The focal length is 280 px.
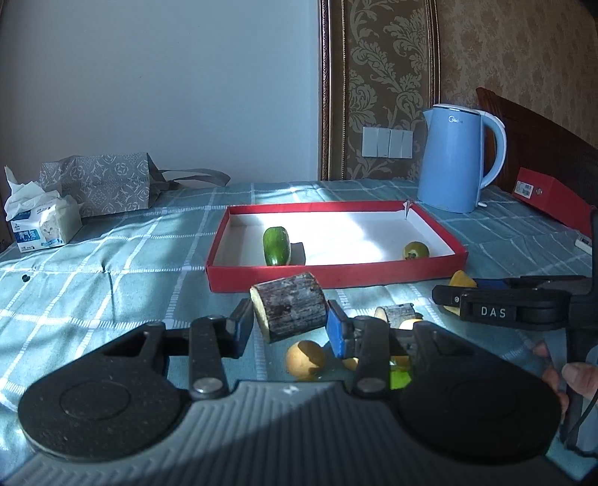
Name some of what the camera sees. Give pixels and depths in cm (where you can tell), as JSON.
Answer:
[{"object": "tissue pack", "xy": [43, 224]}, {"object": "red box", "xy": [549, 194]}, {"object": "yellow round fruit", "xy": [305, 358], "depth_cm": 19.0}, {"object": "red tray", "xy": [336, 279], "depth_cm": 28.9}, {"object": "grey patterned bag", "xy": [101, 183], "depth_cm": 47.8}]

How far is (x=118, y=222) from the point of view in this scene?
1.549 feet

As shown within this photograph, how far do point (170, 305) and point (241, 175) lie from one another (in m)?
0.581

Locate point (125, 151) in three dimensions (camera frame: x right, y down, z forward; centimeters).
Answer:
(-50.2, -25.9, 71.3)

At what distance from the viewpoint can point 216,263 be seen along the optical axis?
1.071 ft

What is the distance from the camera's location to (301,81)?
692 millimetres

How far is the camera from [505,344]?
0.655 feet

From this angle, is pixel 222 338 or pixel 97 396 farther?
pixel 222 338

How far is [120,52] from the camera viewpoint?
584 millimetres

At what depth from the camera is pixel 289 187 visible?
2.129 ft

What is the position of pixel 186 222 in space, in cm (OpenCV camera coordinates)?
(-18.4, -2.6, 47.0)

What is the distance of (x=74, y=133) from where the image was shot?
65.4 centimetres

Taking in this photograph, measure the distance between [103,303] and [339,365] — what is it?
0.853ft

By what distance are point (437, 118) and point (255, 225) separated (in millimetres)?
447

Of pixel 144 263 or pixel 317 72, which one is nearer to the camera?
pixel 144 263

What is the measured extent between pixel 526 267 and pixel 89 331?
1.949 feet

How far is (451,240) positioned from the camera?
0.335 meters

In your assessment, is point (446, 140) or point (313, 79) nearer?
point (446, 140)
